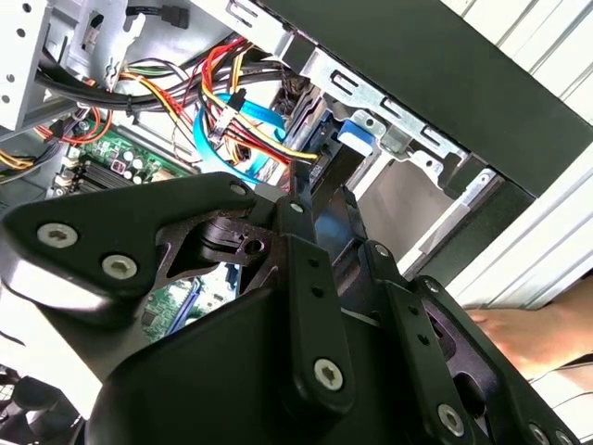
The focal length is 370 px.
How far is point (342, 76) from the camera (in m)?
0.148
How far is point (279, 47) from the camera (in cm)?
14.3
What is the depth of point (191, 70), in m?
0.299
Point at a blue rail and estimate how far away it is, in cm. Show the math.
Pixel: (357, 133)
Edge pixels: (341, 128), (375, 148)
Apparent size = √((375 - 341)² + (148 - 128)²) = 39 px
Real size ≈ 1.9 cm
Depth = focal length × real size / apparent size = 370 × 1.9 / 39 = 18.0 cm
